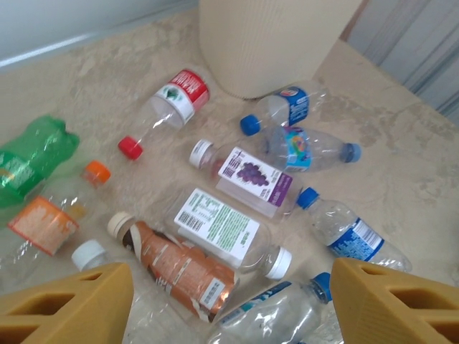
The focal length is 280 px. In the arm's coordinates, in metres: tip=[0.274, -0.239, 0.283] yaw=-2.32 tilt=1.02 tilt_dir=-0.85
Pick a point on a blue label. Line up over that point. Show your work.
Blue label: at (361, 243)
Where the gripper would land: (189, 322)
Offset right in the picture ≈ 0.199 m
Offset up in the picture ≈ 0.085 m
Picture right, in the arm's axes = (cos(yaw), sin(yaw)) = (cos(-2.32), sin(-2.32)) = (-0.681, -0.732)
Picture up, in the arm's axes = (-sin(yaw), cos(yaw)) = (0.732, -0.681)
Move = offset right × picture right + offset up × picture up = 0.199 × (-0.681, -0.732) + 0.085 × (0.732, -0.681) = (-0.073, -0.204) m
Goal = tip + move = (0.274, -0.239) + (-0.073, -0.204) = (0.201, -0.443) m
Distance to move = √((-0.073)² + (-0.204)²) = 0.217 m
Already lined up (within 0.02 m)? 0.217 ≥ 0.02, so no
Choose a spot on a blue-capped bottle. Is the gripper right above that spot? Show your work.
Blue-capped bottle: at (338, 228)
Where the gripper would land: (189, 322)
Offset right in the picture ≈ 0.176 m
Offset up in the picture ≈ 0.104 m
Picture right, in the arm's axes = (cos(yaw), sin(yaw)) = (cos(-2.32), sin(-2.32)) = (-0.681, -0.732)
Picture up, in the arm's axes = (-sin(yaw), cos(yaw)) = (0.732, -0.681)
Move = offset right × picture right + offset up × picture up = 0.176 × (-0.681, -0.732) + 0.104 × (0.732, -0.681) = (-0.044, -0.200) m
Goal = tip + move = (0.274, -0.239) + (-0.044, -0.200) = (0.230, -0.439) m
Distance to move = √((-0.044)² + (-0.200)²) = 0.205 m
Lined up (within 0.02 m)? 0.205 ≥ 0.02, so no
